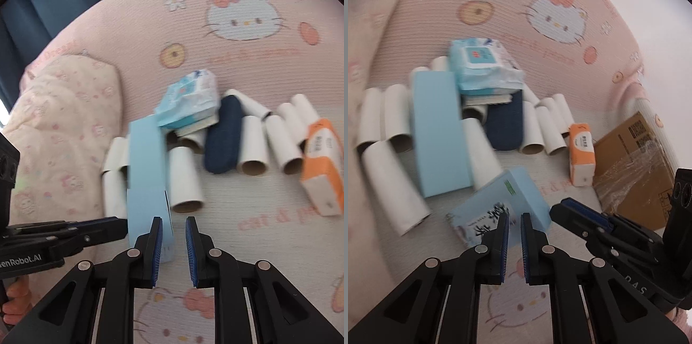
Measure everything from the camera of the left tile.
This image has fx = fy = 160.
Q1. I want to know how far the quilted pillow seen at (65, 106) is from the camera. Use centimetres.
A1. I'd estimate 28.0 cm.

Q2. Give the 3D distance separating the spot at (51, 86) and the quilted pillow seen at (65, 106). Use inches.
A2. Approximately 3.4 in.

